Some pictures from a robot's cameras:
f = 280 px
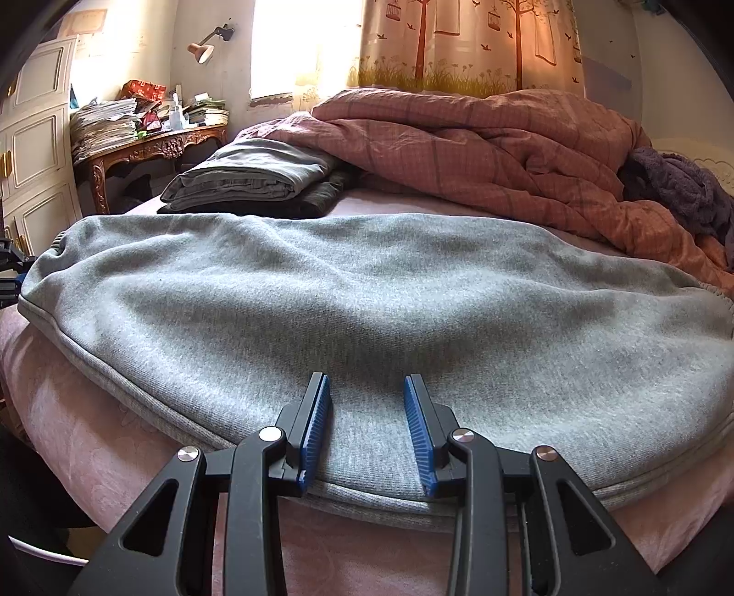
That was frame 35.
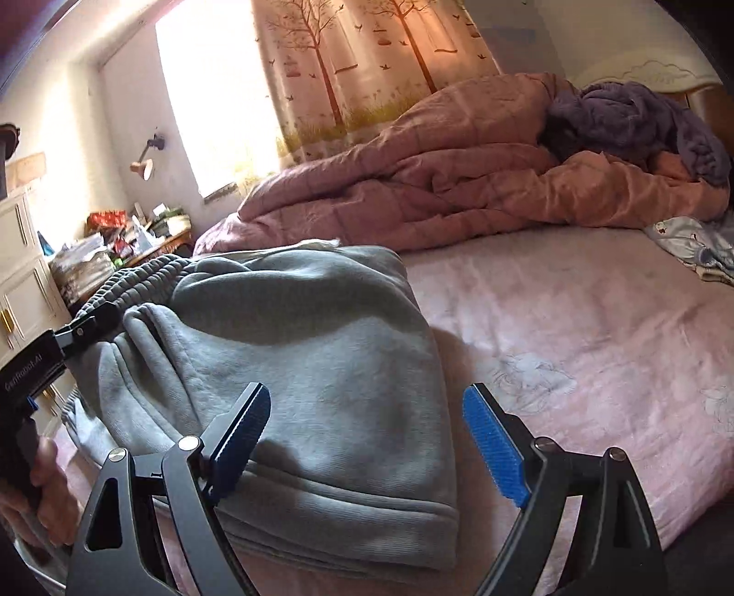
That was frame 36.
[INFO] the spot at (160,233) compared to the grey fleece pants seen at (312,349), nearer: The grey fleece pants seen at (312,349)
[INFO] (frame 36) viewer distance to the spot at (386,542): 76 mm
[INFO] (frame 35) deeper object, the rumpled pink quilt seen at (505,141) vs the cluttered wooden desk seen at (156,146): The cluttered wooden desk
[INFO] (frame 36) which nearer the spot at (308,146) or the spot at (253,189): The spot at (253,189)
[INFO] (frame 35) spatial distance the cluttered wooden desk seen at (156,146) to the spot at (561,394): 1415 mm
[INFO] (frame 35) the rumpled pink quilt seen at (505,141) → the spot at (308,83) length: 1137 mm
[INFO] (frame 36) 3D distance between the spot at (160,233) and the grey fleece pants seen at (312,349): 1651 mm
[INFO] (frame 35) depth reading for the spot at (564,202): 393 mm
